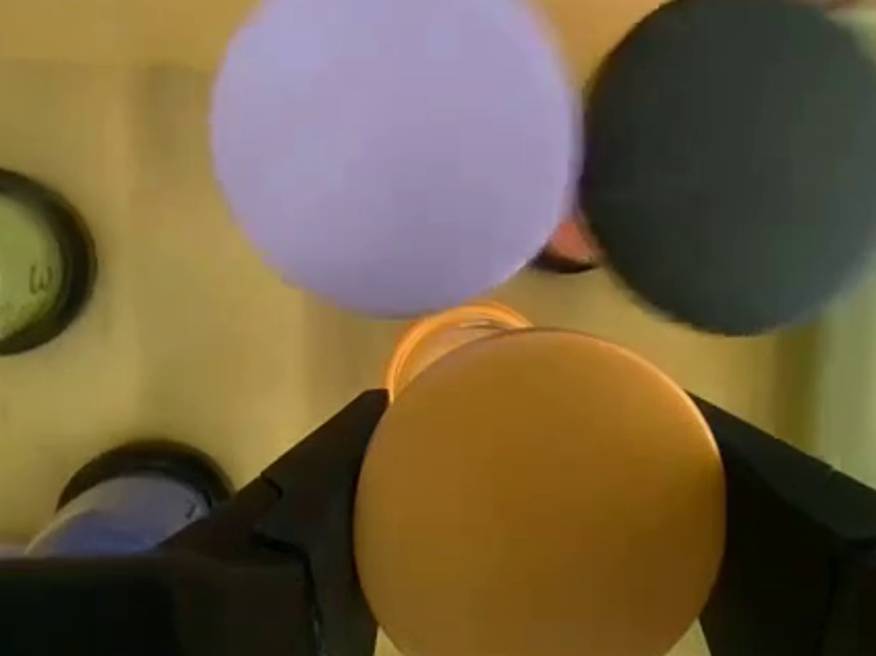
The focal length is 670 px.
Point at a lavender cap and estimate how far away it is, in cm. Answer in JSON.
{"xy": [394, 129], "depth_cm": 7.9}
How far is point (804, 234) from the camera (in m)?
0.089
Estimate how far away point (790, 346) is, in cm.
19.2
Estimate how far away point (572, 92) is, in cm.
8.4
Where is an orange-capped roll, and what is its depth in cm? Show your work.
Pixel: (537, 485)
Edge pixels: (359, 486), (723, 486)
Apparent span = 723 - 359 = 364 px
Real span ≈ 4.2 cm
Distance from the camera = focal length · real span / apparent span = 670 · 4.2 / 364 = 7.7 cm
